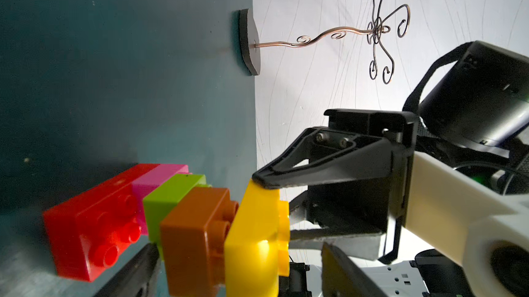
Figure out the distance from the fingertips to the yellow round-topped brick near (253, 247).
(A) 3 centimeters
(B) 2 centimeters
A
What's the range from the camera to the pink brick near (157, 177)?
(A) 6 centimeters
(B) 23 centimeters
(C) 12 centimeters
C
Move the jaws to point at the pink brick near (157, 177): how far each way?
(A) left by 5 centimeters; up by 2 centimeters
(B) right by 5 centimeters; up by 2 centimeters
A
